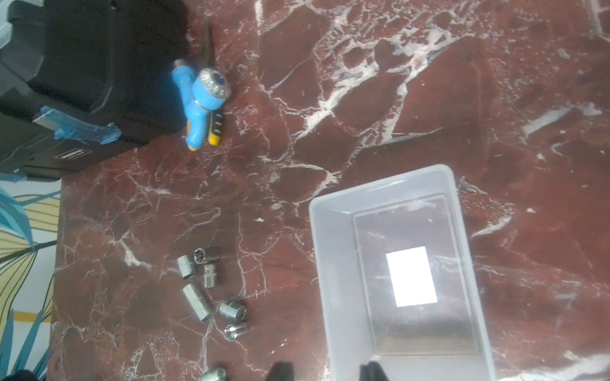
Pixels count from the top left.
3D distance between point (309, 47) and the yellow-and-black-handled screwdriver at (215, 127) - 0.147 m
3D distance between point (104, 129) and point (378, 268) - 0.353 m
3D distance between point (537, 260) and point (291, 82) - 0.291 m
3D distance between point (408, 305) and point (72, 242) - 0.585 m
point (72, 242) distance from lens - 0.562 m
